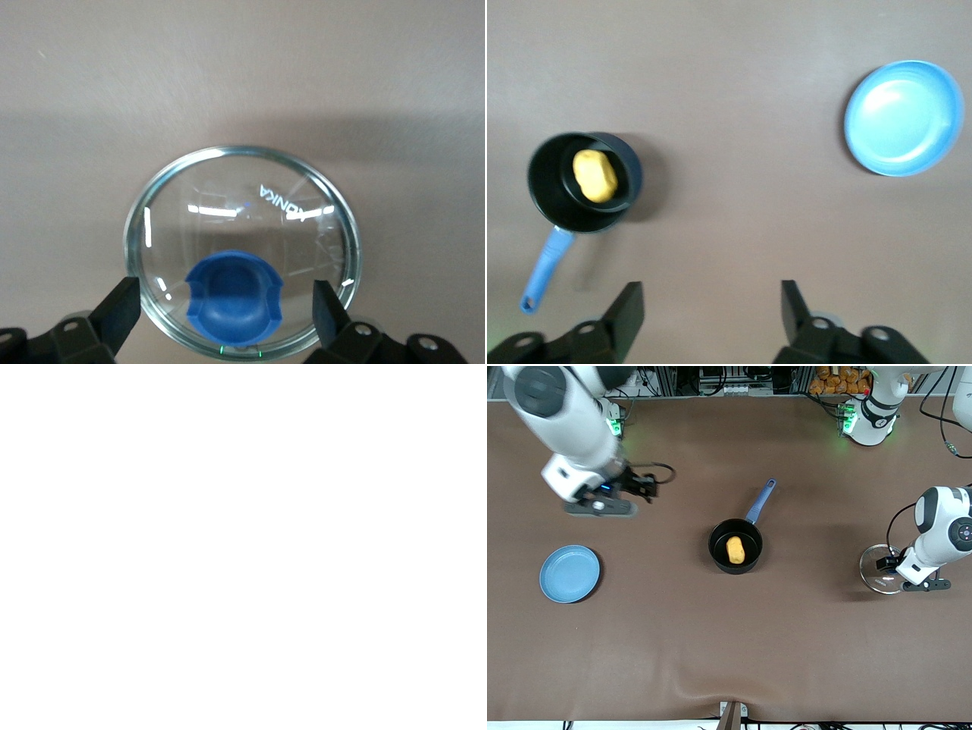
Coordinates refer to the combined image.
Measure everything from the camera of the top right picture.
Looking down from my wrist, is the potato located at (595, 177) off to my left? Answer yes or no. yes
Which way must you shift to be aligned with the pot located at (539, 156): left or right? left
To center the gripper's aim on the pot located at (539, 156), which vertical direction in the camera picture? up
